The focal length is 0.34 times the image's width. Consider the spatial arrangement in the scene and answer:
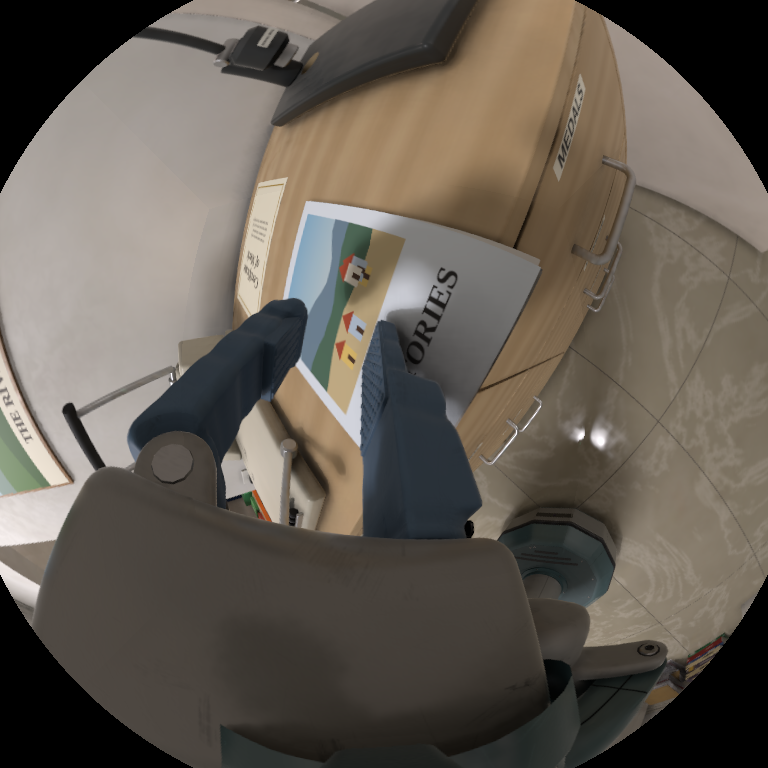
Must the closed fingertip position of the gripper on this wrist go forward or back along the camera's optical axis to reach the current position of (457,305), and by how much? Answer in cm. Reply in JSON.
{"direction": "back", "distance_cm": 3.4}

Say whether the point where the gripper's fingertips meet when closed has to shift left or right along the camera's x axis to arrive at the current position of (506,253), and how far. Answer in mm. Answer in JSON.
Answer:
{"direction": "right", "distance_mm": 58}

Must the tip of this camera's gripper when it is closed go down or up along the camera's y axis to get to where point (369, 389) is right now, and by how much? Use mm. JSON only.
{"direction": "down", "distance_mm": 25}

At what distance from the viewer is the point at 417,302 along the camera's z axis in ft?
0.408

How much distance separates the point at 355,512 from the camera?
210 mm

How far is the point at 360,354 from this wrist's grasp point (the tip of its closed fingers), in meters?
0.022

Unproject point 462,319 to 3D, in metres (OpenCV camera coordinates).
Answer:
(0.035, -0.028, 0.108)

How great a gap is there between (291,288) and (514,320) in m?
0.203

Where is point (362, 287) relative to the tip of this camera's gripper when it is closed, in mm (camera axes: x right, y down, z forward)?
(-5, -37, 9)

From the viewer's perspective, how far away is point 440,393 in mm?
87

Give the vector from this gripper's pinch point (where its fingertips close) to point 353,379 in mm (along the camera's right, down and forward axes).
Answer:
(-12, 19, 30)

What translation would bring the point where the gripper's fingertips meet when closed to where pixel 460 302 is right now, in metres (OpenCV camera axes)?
(0.043, -0.014, -0.036)

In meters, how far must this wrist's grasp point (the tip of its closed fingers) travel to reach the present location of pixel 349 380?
0.042

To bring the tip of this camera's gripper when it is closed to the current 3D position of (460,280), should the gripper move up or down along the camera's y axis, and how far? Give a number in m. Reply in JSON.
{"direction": "up", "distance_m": 0.024}

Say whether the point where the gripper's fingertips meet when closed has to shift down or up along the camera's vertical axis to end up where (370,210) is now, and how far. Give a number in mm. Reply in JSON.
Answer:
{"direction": "up", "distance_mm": 85}

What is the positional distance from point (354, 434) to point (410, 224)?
14.0cm

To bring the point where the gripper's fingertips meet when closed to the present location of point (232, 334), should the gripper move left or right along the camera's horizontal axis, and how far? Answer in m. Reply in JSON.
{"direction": "left", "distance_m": 0.045}

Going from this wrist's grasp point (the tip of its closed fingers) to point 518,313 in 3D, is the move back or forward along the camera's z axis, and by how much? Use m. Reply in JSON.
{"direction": "back", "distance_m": 0.054}

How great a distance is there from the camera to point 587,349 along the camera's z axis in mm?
632

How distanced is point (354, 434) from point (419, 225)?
0.141 meters
